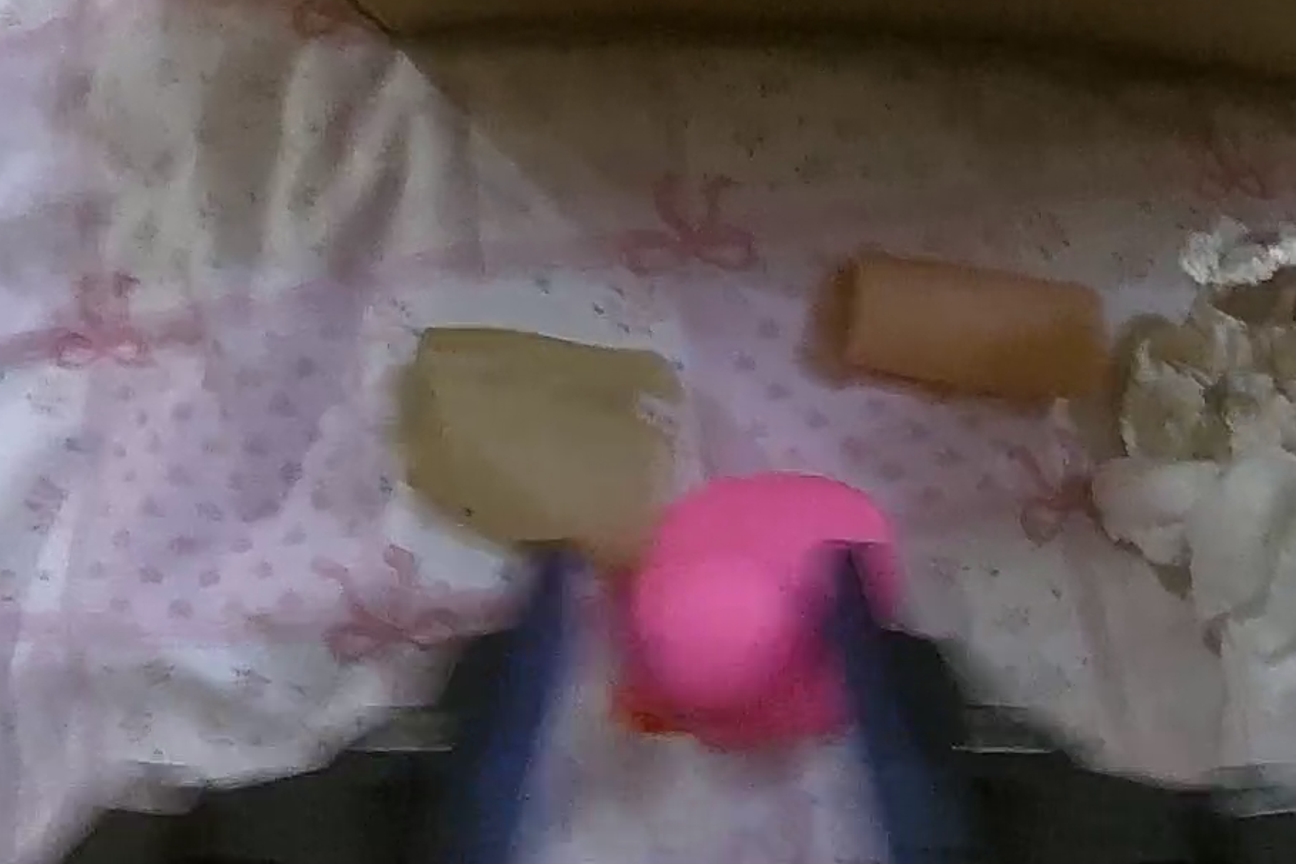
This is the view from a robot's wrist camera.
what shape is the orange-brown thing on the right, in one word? cylinder
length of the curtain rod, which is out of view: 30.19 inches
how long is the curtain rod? the curtain rod is 30.19 inches long.
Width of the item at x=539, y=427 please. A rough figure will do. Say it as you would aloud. fifty millimetres
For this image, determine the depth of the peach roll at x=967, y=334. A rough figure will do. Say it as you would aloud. one hundred sixty-two millimetres
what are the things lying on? they're on a pale pink and white cloth with dots and little bows printed on it.
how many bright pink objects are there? just one
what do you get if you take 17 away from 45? taking 17 away from 45 leaves 28.
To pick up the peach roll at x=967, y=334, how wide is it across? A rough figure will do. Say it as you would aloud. twenty-six millimetres
